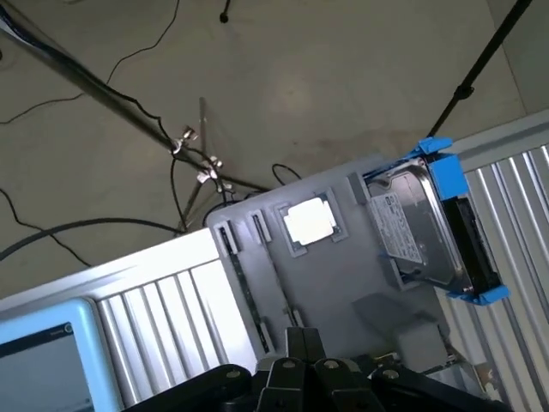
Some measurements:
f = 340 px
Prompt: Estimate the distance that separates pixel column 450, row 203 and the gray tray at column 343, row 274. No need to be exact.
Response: 17 cm

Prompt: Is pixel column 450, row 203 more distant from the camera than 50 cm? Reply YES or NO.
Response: NO

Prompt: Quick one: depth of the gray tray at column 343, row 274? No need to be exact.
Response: 37 cm

